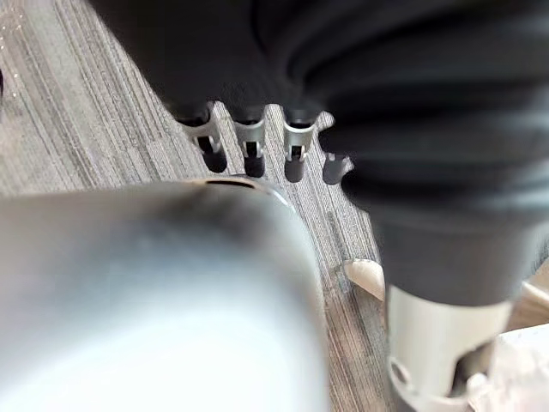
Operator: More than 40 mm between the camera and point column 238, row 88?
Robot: Yes
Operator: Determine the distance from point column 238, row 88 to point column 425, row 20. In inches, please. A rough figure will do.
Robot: Straight line: 2 in.
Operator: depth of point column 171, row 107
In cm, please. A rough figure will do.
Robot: I'd estimate 10 cm.
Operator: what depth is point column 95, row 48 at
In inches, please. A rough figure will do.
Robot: Point column 95, row 48 sits about 19 in away.
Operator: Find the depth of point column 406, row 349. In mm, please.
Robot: Roughly 87 mm from the viewpoint.
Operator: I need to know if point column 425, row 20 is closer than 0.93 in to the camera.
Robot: No
